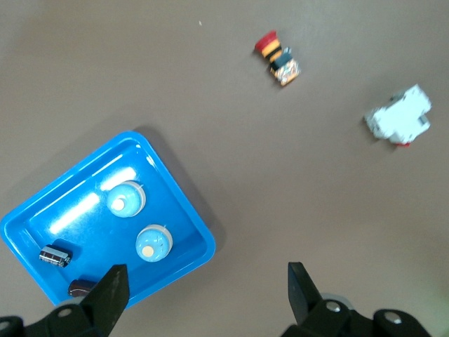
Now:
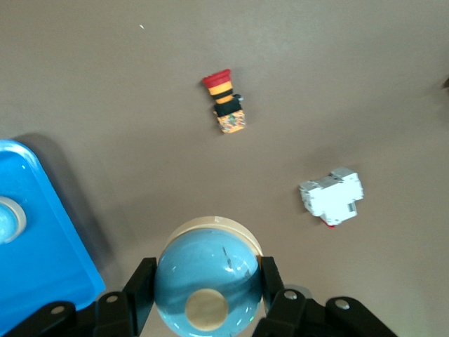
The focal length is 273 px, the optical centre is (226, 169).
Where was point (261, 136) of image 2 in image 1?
[316, 81]
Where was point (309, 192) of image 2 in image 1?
[374, 115]
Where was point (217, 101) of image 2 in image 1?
[271, 60]
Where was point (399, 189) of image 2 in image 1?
out of view
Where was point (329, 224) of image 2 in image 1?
[403, 142]
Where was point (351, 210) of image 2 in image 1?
[422, 123]
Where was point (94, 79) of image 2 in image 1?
[174, 74]
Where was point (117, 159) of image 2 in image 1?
[203, 131]
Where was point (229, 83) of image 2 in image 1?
[276, 40]
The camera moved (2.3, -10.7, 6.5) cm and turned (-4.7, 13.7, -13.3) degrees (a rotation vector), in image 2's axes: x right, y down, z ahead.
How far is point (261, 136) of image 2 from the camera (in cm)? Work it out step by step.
Same point in image 1: (316, 81)
Lens distortion: small
With the camera's turn undone = (316, 81) rotated by (4.7, -13.7, 13.3) degrees = (269, 77)
Parallax in y = 77 - 136 = -59 px
Pixels from centre = 77 - 169 = -92 px
Depth = (focal length * move down - pixels from centre * move ahead) / parallax = (273 * (-10.7) - (-92) * 6.5) / (-59) = (-2921.1 - (-598)) / (-59) = -2323.1 / (-59) = 39.4 cm
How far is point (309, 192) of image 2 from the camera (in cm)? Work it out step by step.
Same point in image 1: (374, 115)
Lens distortion: small
With the camera's turn undone = (374, 115) rotated by (4.7, -13.7, 13.3) degrees = (310, 124)
Parallax in y = 124 - 192 = -68 px
Pixels from centre = 124 - 169 = -45 px
Depth = (focal length * move down - pixels from centre * move ahead) / parallax = (273 * (-10.7) - (-45) * 6.5) / (-68) = (-2921.1 - (-292.5)) / (-68) = -2628.6 / (-68) = 38.7 cm
